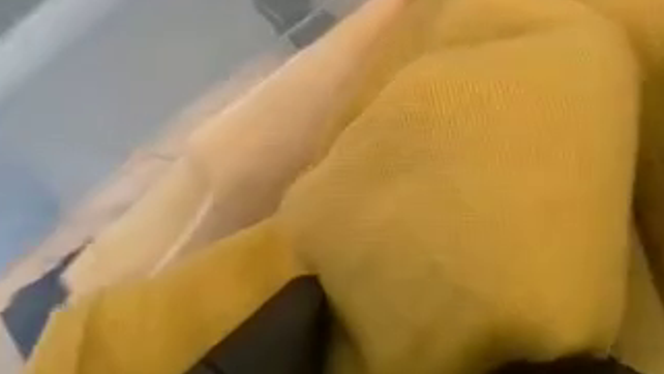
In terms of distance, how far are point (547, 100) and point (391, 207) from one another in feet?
0.079

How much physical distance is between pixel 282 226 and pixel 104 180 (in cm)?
21.3

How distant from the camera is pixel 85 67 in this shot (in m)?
0.300

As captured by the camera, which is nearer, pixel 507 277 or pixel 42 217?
pixel 507 277

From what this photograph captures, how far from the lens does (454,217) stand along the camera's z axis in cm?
8.1

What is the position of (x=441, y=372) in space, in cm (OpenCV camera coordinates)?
(1.4, 2.3, 8.4)

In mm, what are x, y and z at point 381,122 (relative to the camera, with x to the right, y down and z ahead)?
(7, -9, 92)

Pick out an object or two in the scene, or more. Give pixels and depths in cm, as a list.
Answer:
- mustard yellow towel (391, 341): 8.6 cm

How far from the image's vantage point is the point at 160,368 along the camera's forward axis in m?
0.097

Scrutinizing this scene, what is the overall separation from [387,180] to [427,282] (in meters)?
0.015

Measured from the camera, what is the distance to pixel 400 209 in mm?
86

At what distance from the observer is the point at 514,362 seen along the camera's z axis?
78 millimetres

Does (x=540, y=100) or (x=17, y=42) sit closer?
(x=540, y=100)

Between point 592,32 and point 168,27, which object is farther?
point 168,27

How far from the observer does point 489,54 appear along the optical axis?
3.58 inches

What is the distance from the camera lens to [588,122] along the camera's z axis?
0.085 meters

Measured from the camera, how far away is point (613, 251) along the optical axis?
0.082 metres
